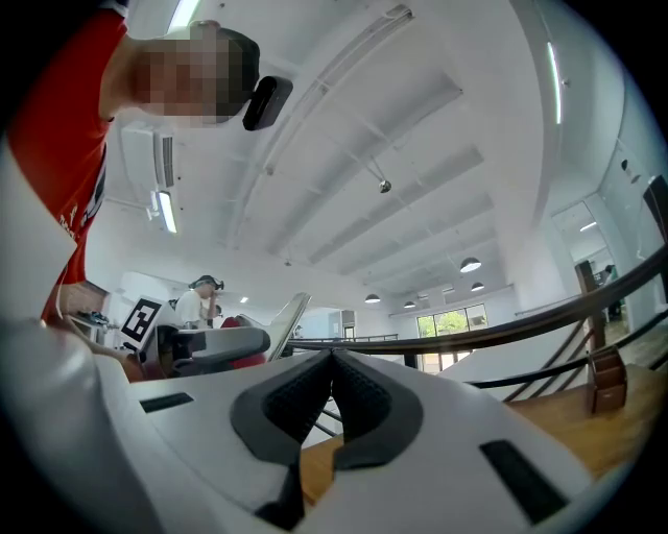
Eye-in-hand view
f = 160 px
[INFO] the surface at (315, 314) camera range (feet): 19.4
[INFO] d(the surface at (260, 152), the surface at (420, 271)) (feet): 19.5
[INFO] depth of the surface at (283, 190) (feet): 8.7
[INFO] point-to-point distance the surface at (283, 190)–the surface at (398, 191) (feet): 7.5
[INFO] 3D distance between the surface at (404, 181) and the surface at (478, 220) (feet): 8.4
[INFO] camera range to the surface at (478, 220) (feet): 10.7
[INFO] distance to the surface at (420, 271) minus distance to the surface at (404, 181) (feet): 9.2
